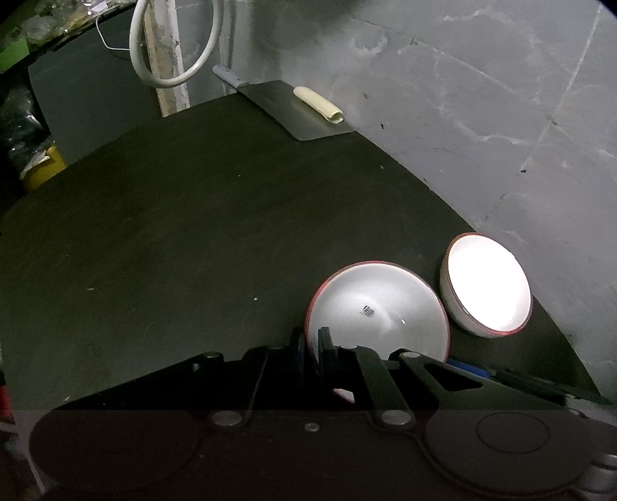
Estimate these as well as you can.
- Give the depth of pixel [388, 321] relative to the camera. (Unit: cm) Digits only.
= 18.4
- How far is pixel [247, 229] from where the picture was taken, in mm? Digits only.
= 243
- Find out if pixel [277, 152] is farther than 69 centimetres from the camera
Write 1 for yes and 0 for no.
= 0
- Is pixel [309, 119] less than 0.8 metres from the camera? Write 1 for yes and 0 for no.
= 1
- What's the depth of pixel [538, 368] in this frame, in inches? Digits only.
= 7.5
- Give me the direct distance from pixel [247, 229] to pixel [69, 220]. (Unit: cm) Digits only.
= 21.5
